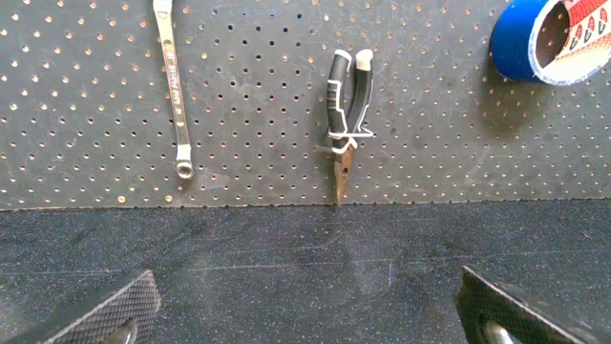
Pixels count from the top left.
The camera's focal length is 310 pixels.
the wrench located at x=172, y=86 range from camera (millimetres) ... 296
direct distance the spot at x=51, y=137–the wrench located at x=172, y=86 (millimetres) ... 138
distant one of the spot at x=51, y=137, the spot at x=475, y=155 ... spot at x=475, y=155
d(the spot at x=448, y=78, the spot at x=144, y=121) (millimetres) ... 320
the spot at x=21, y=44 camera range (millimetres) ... 273
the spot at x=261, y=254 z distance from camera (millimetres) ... 305
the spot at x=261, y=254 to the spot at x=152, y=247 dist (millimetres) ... 108
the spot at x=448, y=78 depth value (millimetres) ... 327
